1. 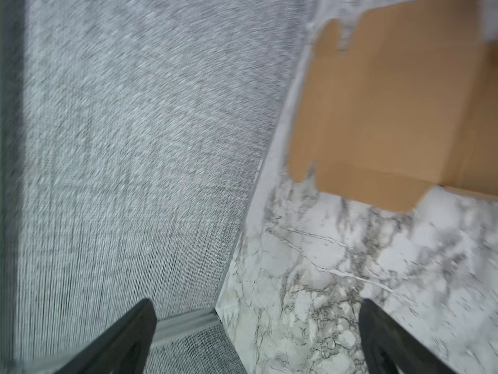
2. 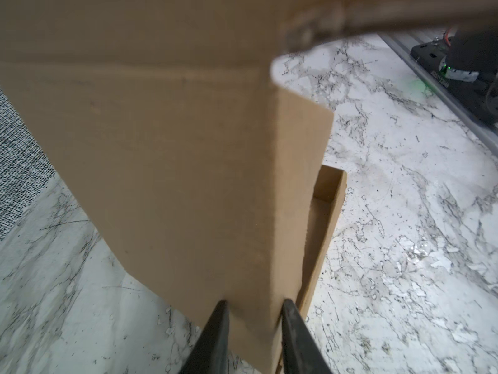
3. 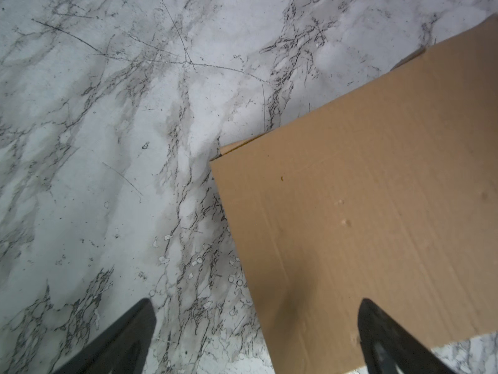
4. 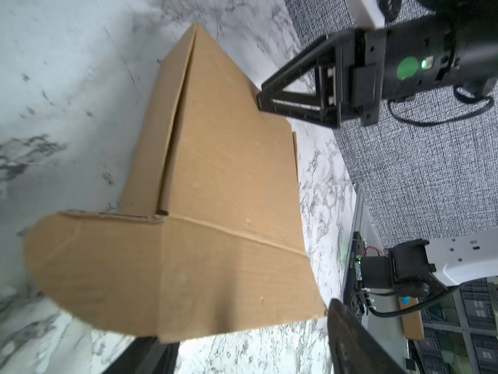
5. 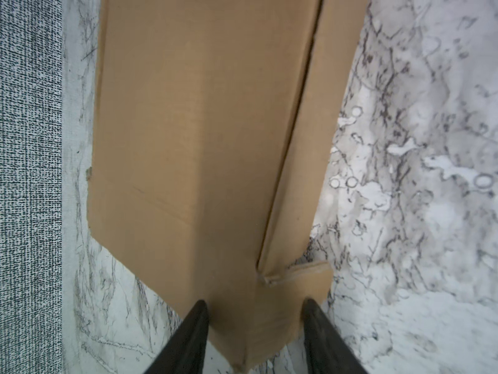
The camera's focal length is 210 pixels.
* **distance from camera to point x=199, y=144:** 100 millimetres
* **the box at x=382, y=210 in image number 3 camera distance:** 120 millimetres
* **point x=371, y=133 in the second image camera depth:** 278 millimetres
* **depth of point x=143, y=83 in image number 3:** 216 millimetres
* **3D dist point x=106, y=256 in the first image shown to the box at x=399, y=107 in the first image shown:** 599 millimetres
